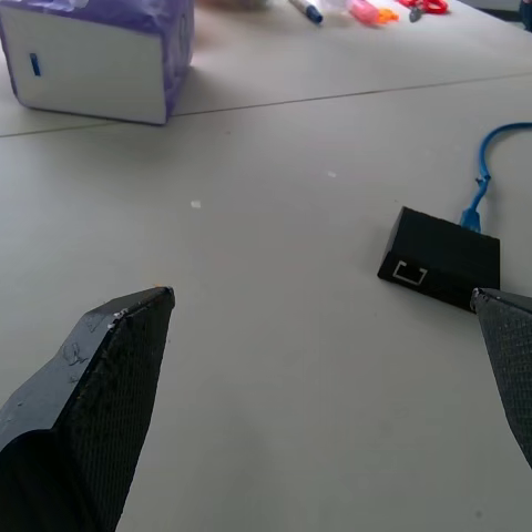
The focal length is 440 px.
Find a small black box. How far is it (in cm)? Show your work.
Position in the image: (440, 259)
Edges: (389, 241), (499, 280)
Span in the image = sqrt((499 - 389)**2 + (280 - 241)**2) = 117 px
Actual span ~ 5.5 cm
Distance = focal length * actual span / span in the image = 440 * 5.5 / 117 = 20.7 cm
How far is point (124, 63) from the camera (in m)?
0.251
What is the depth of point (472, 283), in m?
0.204
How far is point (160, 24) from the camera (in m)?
0.244
